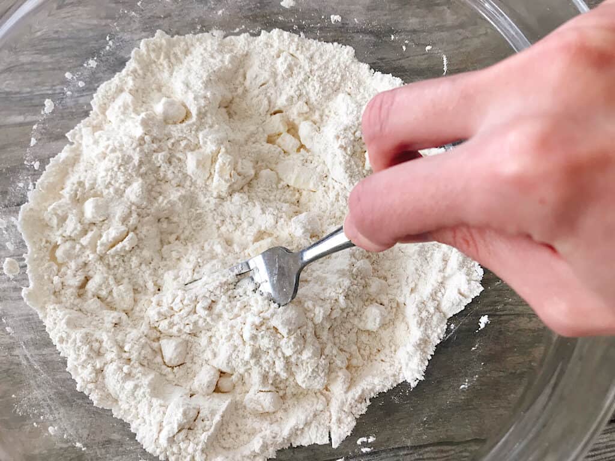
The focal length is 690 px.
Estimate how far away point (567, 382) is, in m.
0.342
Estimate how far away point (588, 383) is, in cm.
33.3
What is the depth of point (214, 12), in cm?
38.2
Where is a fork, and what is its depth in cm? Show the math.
Location: (289, 265)
Endpoints: (236, 275), (349, 239)
Apparent size = √((349 - 236)² + (275 - 239)²) = 119 px
Actual size ≈ 5.6 cm
Depth = focal length × actual size / apparent size = 690 × 5.6 / 119 = 32.5 cm
